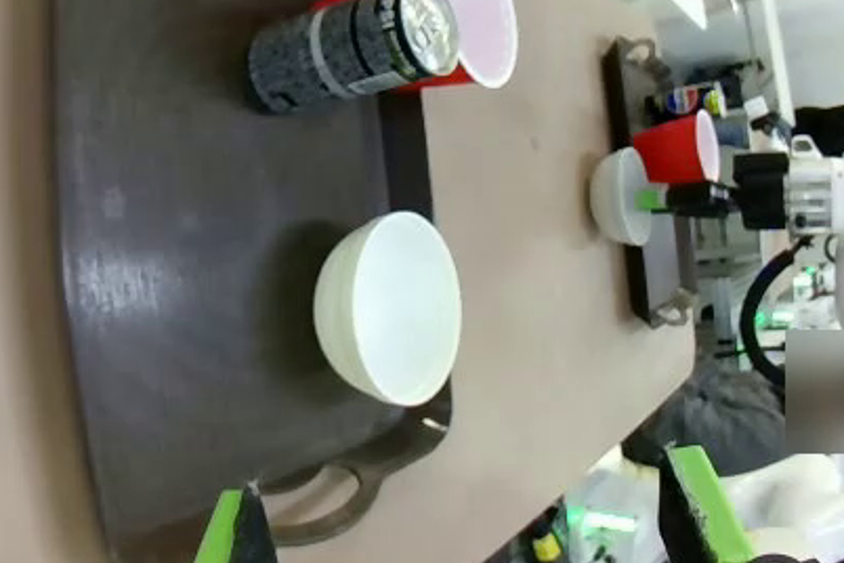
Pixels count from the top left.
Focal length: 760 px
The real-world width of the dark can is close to five centimetres.
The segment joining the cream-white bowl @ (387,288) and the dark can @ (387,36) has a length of fourteen centimetres.
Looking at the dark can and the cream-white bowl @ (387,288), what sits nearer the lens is the dark can.
